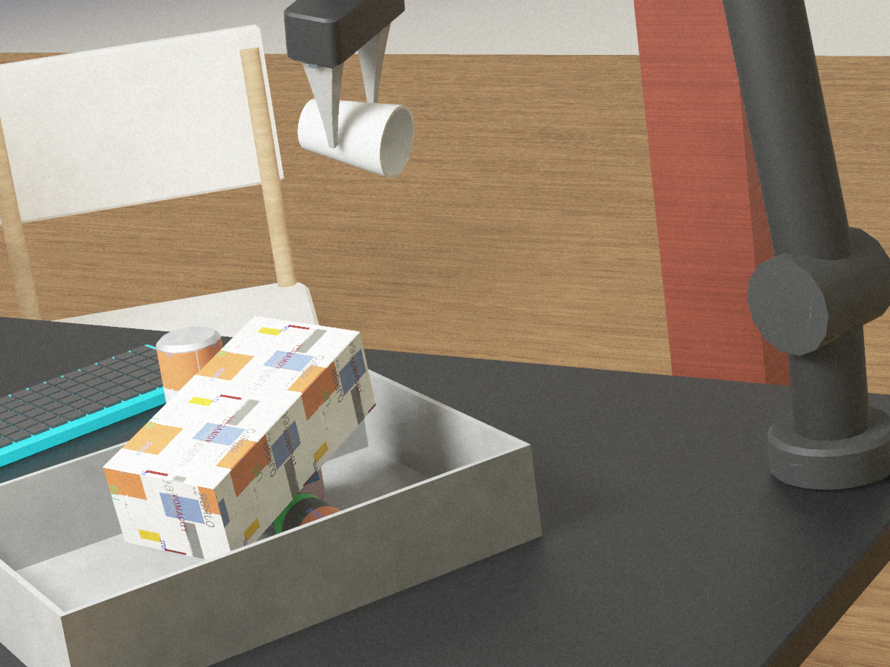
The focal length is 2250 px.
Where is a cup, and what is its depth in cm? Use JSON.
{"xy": [363, 135], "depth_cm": 201.4}
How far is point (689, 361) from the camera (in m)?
2.930
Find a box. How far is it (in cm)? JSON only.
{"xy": [241, 438], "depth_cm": 160.8}
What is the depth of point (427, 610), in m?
1.606
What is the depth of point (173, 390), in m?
1.824
